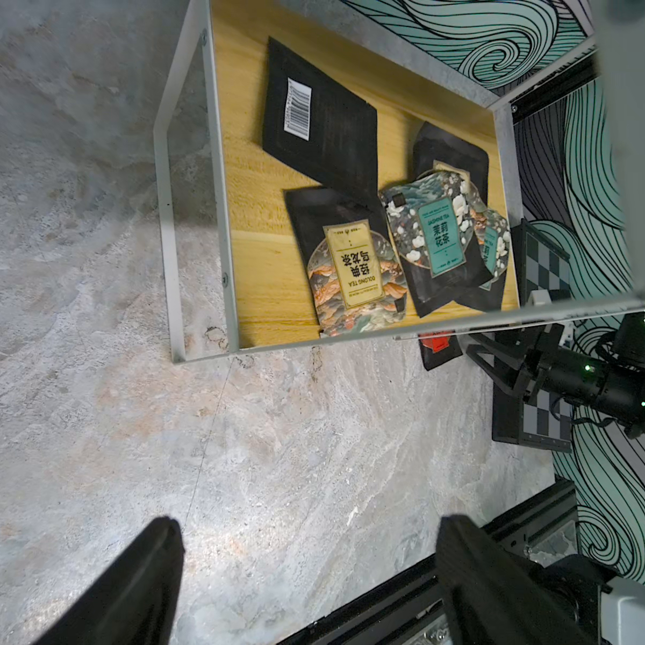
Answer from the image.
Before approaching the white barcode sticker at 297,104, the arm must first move 0.008 metres left and 0.103 metres up.
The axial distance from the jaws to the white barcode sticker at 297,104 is 0.190 metres.
